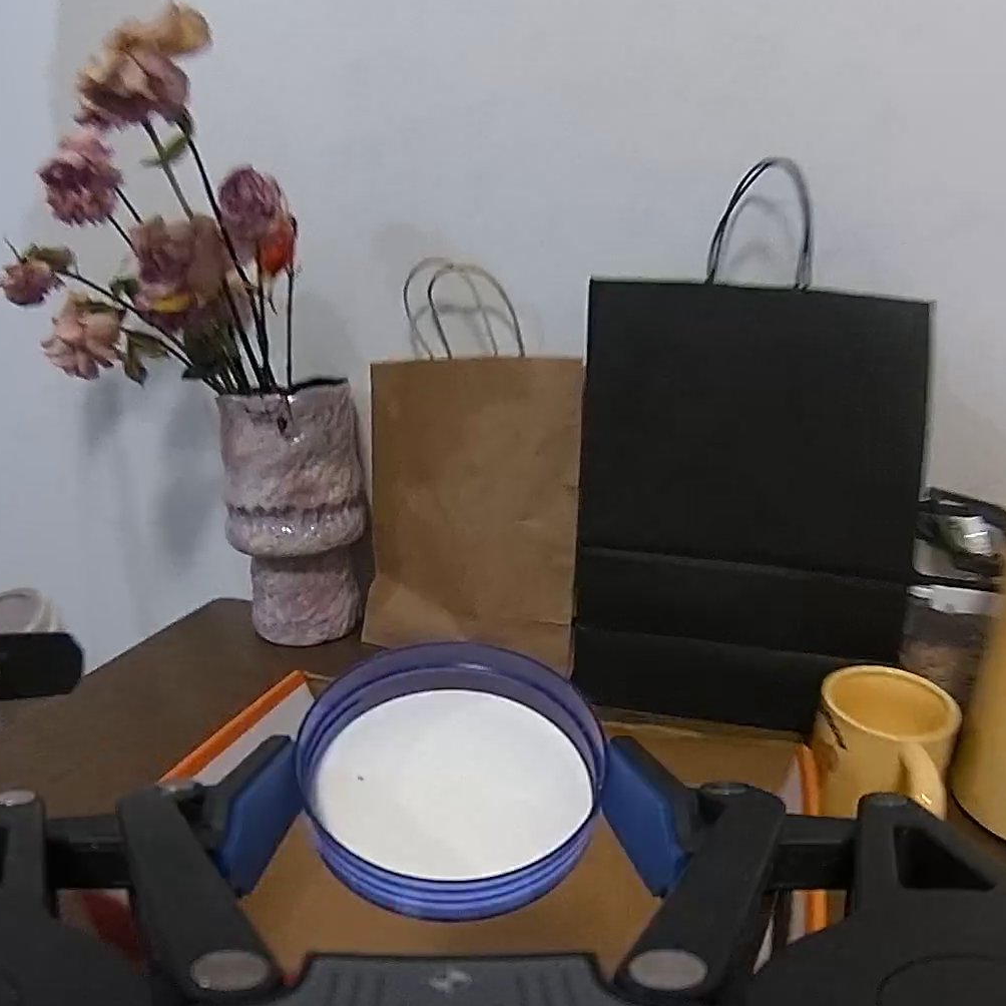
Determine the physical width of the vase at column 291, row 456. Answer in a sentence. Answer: From the image, the width of the vase at column 291, row 456 is estimated at 126 millimetres.
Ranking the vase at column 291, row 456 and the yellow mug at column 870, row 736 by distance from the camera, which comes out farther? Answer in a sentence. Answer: Between the vase at column 291, row 456 and the yellow mug at column 870, row 736, the more distant from the lens is the vase.
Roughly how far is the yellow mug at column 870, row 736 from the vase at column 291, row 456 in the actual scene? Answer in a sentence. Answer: The actual distance between the yellow mug at column 870, row 736 and the vase at column 291, row 456 is close to 494 millimetres.
